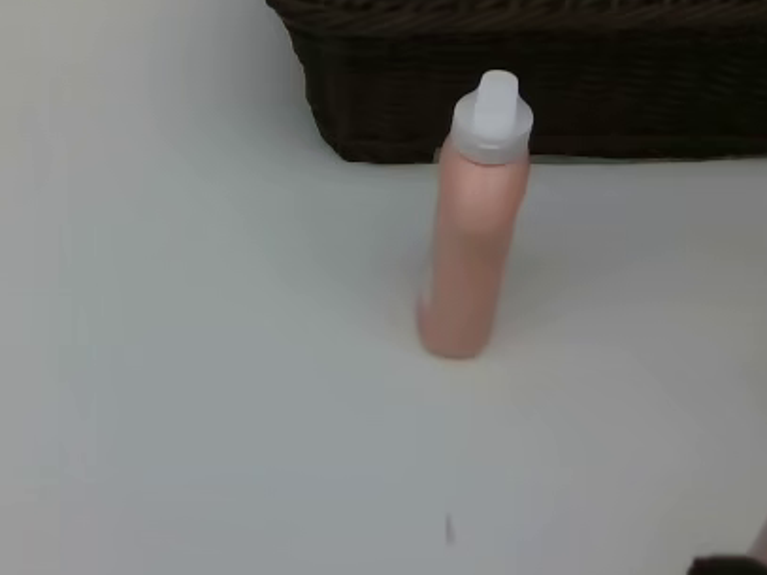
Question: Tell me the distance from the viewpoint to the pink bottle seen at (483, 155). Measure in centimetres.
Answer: Looks like 39.3 centimetres.

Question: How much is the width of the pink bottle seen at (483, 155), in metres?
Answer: Looks like 0.027 metres.

